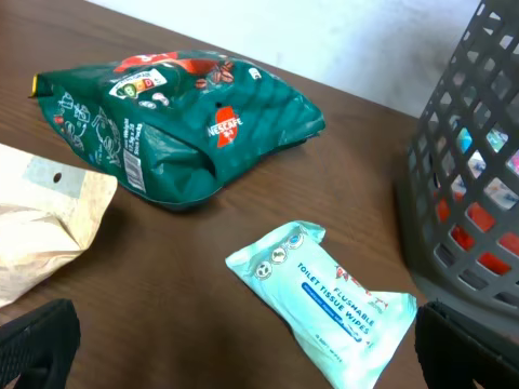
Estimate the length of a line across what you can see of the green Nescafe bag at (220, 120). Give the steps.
True size ≈ 23.0 cm
Endpoints: (73, 147), (313, 104)
Size in the image = sqrt((313 - 73)^2 + (147 - 104)^2) = 244 px
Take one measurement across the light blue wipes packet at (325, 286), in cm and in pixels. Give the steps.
True size ≈ 11.5 cm
Endpoints: (275, 229), (389, 359)
Size in the image = sqrt((389 - 275)^2 + (359 - 229)^2) = 173 px
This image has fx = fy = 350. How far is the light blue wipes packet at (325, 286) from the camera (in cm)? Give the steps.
Depth = focal length * true size / size in the image = 350 * 11.5 / 173 = 23.3 cm
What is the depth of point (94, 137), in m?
0.292
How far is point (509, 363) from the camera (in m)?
0.062
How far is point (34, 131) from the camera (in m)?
0.331
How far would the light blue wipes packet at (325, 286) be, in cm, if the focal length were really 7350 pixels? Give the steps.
Depth = focal length * true size / size in the image = 7350 * 11.5 / 173 = 488.6 cm
